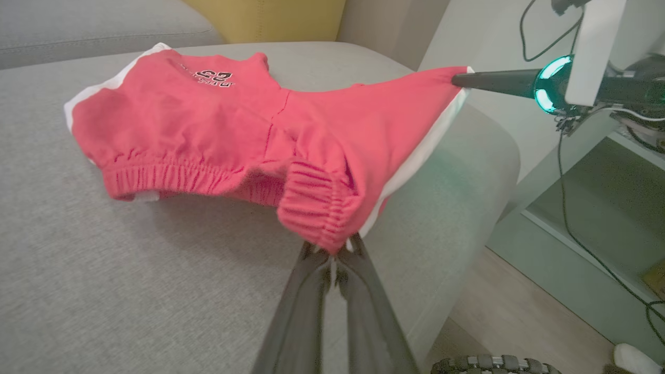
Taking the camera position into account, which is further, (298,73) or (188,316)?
(298,73)

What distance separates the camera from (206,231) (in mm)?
182

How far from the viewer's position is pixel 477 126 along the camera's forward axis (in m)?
0.504

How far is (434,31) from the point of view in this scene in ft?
2.801

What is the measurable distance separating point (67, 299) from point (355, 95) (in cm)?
27.6

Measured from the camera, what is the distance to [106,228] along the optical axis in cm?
16.0

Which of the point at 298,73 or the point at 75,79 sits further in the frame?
the point at 298,73

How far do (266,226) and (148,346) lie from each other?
10.1 cm

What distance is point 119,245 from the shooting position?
0.514 ft

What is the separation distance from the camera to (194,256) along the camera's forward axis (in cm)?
16.9

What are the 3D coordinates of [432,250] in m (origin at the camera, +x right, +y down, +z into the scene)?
(0.101, 0.065, 0.259)

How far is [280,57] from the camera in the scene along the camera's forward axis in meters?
0.450

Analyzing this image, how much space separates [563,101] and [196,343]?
31.6cm

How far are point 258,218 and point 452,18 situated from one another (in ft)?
3.082

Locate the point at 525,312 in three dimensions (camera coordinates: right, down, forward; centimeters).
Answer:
(50.6, 32.8, 64.6)

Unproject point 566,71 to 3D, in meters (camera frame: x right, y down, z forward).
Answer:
(0.183, -0.090, 0.196)

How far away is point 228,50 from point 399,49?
0.514 meters

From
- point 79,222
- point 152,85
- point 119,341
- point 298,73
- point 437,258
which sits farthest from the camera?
point 298,73

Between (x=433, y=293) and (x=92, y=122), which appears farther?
(x=433, y=293)

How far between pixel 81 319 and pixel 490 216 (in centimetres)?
39.9

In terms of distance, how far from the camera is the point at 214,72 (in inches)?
12.25

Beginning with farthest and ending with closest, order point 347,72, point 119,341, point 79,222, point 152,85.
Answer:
point 347,72 → point 152,85 → point 79,222 → point 119,341

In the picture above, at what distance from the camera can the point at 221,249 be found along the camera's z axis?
178 millimetres
